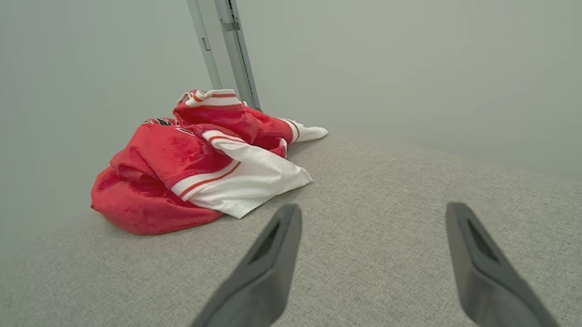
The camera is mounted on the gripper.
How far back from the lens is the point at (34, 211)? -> About 38.2 inches from the camera.
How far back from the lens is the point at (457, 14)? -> About 25.3 inches from the camera.
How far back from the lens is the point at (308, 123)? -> About 43.2 inches from the camera.
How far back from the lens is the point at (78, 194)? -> About 40.1 inches from the camera.
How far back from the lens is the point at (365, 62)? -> About 33.4 inches from the camera.
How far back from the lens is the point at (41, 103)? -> About 36.4 inches from the camera.
